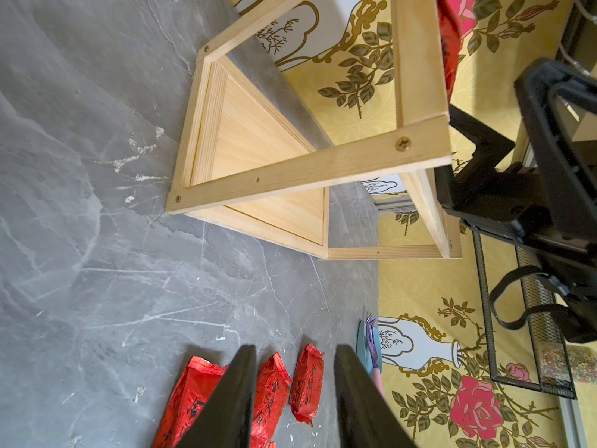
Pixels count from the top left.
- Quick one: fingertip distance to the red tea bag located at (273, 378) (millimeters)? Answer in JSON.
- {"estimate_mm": 254}
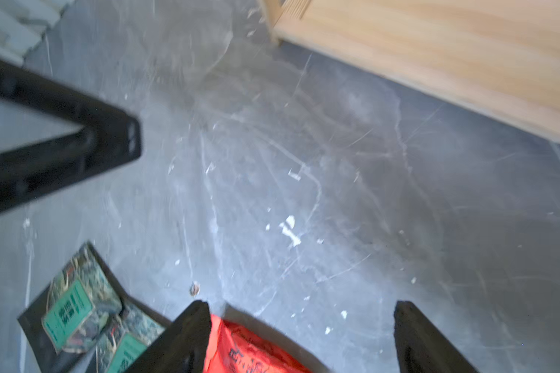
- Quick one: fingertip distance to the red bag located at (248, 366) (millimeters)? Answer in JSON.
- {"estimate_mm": 127}
